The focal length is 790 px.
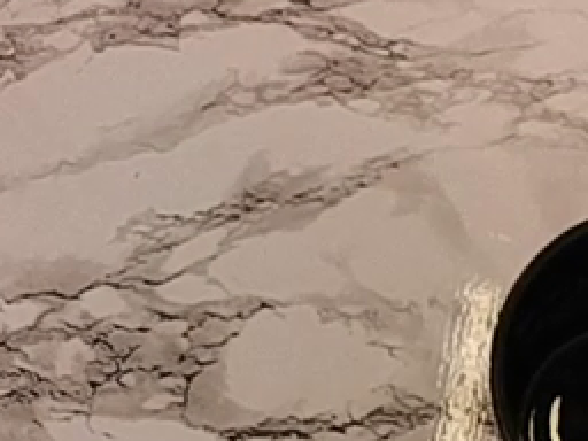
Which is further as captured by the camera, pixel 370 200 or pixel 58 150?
pixel 58 150

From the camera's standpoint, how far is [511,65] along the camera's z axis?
0.324 meters

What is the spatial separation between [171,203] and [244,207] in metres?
0.033

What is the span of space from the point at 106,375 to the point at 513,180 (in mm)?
177

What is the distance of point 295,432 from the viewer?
277 millimetres

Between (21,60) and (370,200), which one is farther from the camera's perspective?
(21,60)

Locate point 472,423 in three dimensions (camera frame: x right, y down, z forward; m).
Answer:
(0.062, 0.070, 0.263)

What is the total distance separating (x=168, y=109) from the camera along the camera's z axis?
1.170 feet

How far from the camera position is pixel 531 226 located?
290mm

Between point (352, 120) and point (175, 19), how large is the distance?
4.45 inches

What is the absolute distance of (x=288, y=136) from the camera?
0.333 metres

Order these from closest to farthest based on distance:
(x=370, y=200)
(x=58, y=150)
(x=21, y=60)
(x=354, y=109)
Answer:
(x=370, y=200)
(x=354, y=109)
(x=58, y=150)
(x=21, y=60)

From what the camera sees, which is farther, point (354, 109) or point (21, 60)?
point (21, 60)

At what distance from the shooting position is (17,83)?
0.391 m

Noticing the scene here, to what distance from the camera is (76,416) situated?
0.986 ft

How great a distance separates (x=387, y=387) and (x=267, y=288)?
0.061 metres

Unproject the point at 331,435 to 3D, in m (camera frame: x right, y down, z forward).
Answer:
(0.013, 0.076, 0.273)

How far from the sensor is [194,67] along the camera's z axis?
0.364 m

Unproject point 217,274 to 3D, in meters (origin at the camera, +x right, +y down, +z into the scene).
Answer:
(-0.030, 0.021, 0.313)

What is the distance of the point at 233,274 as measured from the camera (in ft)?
1.021

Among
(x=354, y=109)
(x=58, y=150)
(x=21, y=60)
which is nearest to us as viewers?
(x=354, y=109)

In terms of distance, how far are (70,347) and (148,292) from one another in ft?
0.132

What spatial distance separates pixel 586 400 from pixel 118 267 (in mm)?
193
